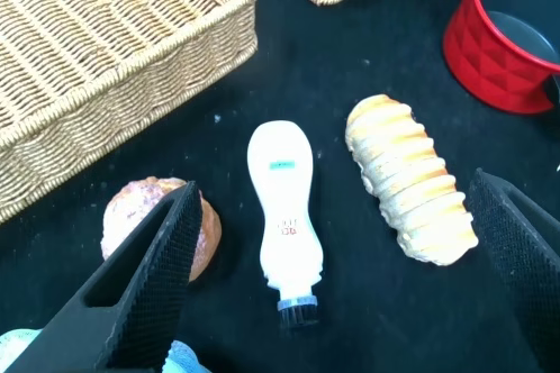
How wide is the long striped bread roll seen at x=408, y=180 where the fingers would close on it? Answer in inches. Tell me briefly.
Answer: Approximately 2.2 in.
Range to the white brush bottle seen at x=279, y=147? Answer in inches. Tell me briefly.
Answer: 10.5 in from the camera.
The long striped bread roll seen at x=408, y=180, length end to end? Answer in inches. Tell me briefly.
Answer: Roughly 5.6 in.
